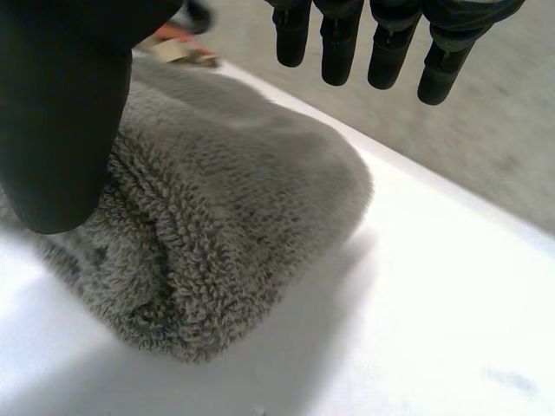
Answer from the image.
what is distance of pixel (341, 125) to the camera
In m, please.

around 0.748 m

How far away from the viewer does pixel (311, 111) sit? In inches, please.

around 30.4 in

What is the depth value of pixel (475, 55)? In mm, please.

around 586 mm

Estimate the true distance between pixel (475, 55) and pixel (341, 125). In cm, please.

around 27.3 cm

